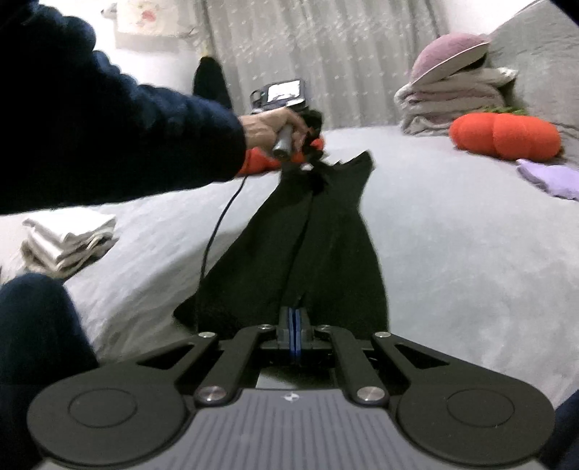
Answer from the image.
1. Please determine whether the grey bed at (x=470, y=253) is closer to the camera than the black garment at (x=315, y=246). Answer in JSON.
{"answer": true}
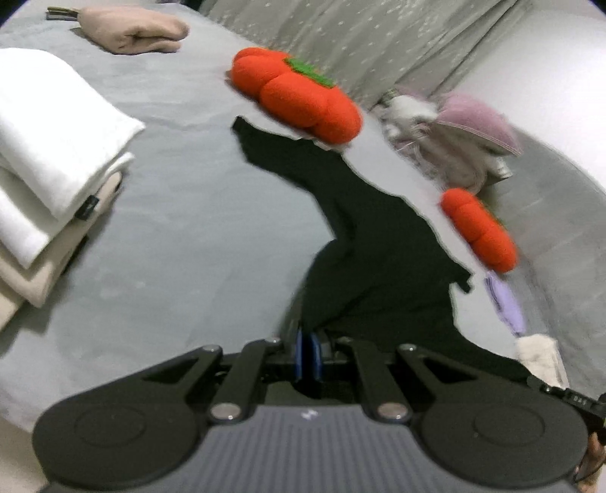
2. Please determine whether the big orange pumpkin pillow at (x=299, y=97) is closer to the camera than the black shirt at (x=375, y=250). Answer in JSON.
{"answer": false}
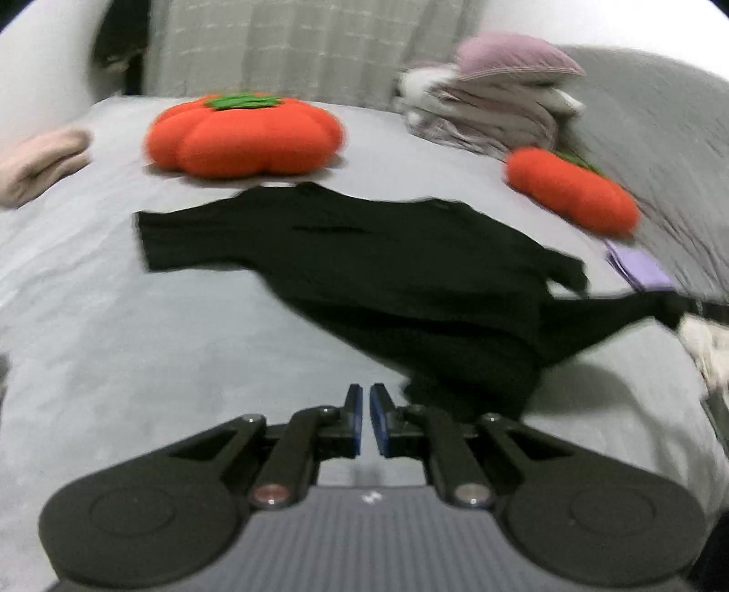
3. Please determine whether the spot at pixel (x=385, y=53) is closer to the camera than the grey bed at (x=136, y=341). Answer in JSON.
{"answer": false}
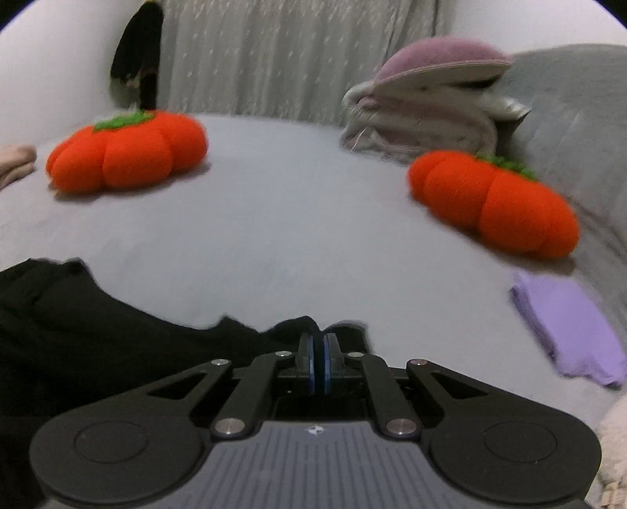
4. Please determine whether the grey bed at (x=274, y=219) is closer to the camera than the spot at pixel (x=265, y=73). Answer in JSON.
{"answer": true}
